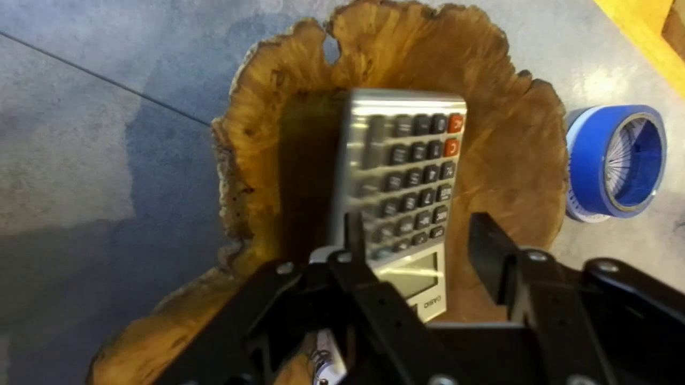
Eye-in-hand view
The spot at pixel x=87, y=82 and the spot at pixel x=541, y=324: which one is nearer to the camera?
A. the spot at pixel x=87, y=82
B. the spot at pixel x=541, y=324
B
The spot at pixel x=486, y=350 and the spot at pixel x=69, y=79: which one is nearer to the camera?
A. the spot at pixel x=486, y=350
B. the spot at pixel x=69, y=79
A
The spot at pixel x=522, y=109 and the spot at pixel x=419, y=165: which one is nearer to the camera?
A. the spot at pixel x=419, y=165
B. the spot at pixel x=522, y=109
A
I'd like to know the distance between the spot at pixel x=69, y=79 and the spot at pixel x=419, y=165.
A. 5.5 cm
B. 11.5 cm
C. 7.9 cm
D. 16.5 cm
D
Depth estimate for the spot at pixel x=251, y=240, please.
A. 17.7 cm
B. 29.4 cm
A
Find the real distance, not the image one, between the spot at pixel x=486, y=350 and the spot at pixel x=541, y=324.
A. 2.6 cm
B. 1.3 cm
B
